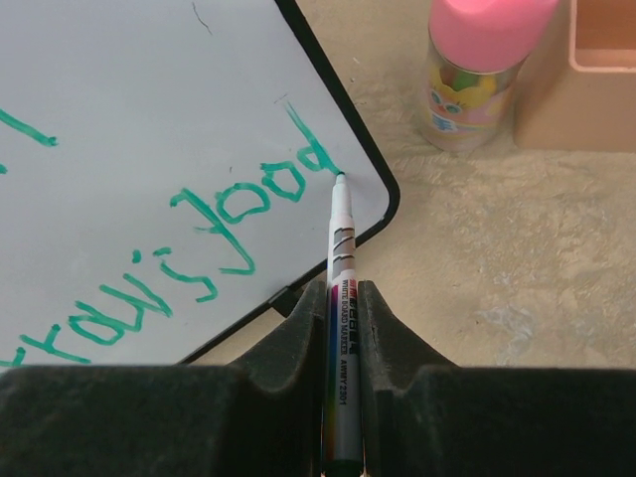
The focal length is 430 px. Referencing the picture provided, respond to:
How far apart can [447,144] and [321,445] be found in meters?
0.185

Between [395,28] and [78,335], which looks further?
[395,28]

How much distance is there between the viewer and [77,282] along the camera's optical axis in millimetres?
185

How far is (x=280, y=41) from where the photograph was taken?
15.1 cm

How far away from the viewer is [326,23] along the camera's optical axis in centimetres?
27.7

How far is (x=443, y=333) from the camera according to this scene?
0.778 ft

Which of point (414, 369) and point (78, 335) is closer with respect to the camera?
point (414, 369)

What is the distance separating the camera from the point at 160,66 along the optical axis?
0.477 ft

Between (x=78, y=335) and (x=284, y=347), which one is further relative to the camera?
(x=78, y=335)

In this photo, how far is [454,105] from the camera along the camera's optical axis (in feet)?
0.633

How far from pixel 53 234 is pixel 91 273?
0.078 ft

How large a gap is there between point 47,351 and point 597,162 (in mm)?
298

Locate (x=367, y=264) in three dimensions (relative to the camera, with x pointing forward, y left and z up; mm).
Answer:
(251, -29, -15)

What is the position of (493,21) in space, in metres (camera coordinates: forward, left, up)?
(0.133, -0.055, 0.068)

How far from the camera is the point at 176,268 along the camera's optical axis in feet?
0.648

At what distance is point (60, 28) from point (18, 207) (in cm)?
6.5

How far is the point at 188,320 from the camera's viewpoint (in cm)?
21.9

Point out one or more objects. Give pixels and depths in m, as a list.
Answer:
- whiteboard marker (340, 297): 0.126 m
- pink-lidded jar (475, 71): 0.161 m
